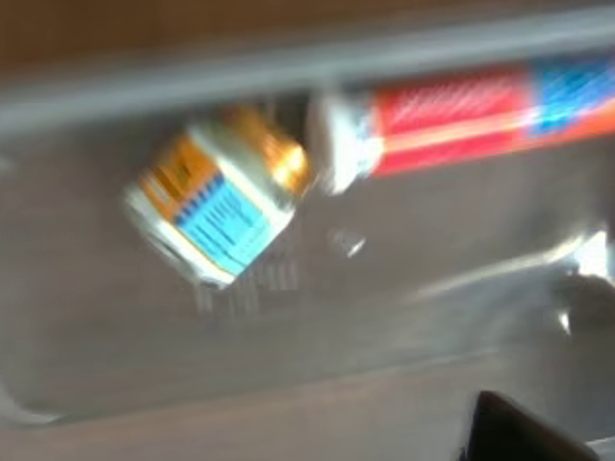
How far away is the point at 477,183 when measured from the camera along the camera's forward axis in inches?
10.04

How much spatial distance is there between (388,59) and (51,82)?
0.393 feet

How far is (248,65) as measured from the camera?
0.227 meters

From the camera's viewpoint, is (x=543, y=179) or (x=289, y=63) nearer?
(x=289, y=63)

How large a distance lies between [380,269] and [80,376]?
0.403 ft

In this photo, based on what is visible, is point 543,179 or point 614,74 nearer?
point 614,74

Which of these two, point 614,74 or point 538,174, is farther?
point 538,174

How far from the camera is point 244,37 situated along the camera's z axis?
227 millimetres

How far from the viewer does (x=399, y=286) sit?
256mm

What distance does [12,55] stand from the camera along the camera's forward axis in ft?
0.691

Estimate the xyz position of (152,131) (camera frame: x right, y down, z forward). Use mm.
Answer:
(-57, -36, 225)

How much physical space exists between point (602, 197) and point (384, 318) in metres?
0.101

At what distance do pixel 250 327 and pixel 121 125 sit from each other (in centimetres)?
9.1

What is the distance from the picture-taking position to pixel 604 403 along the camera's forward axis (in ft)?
0.934

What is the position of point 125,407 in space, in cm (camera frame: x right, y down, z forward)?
(-7.1, 6.9, 24.1)

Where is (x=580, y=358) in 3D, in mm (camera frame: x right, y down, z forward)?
(113, 53, 279)

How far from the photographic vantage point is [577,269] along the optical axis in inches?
10.67

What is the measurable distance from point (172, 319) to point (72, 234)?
0.049m

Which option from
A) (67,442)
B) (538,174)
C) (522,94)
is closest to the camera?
(522,94)

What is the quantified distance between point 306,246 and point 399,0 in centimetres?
9.8

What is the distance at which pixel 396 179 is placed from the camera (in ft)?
0.811

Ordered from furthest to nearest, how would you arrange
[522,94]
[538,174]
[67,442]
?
[538,174] > [67,442] > [522,94]

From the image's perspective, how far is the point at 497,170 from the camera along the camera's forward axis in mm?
256
